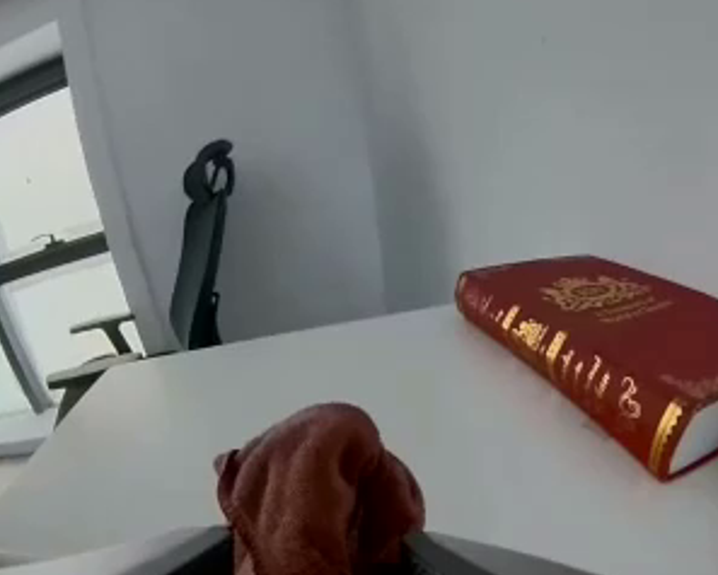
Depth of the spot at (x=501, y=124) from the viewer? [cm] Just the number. 57.7
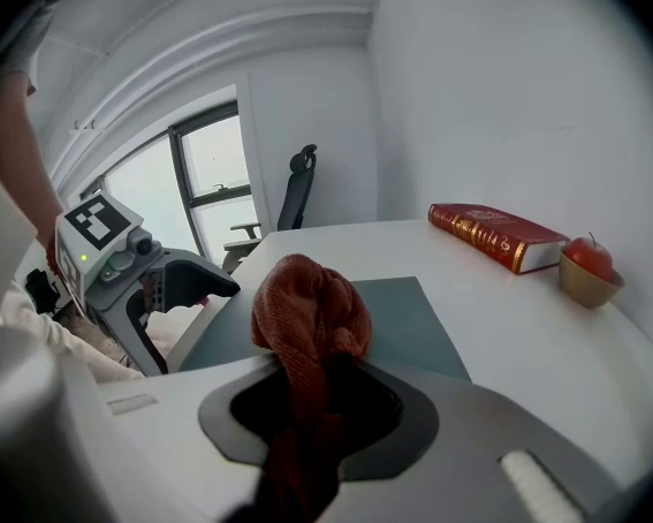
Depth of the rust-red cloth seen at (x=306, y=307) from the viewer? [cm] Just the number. 9.2
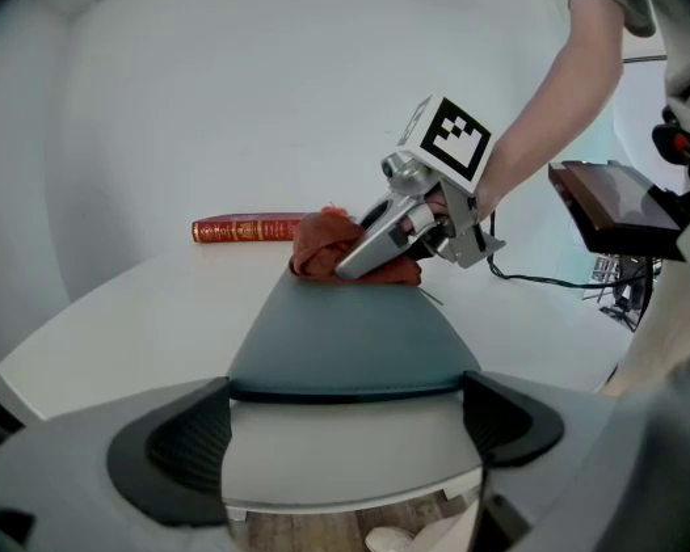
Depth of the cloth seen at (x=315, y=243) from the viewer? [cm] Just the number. 18.3
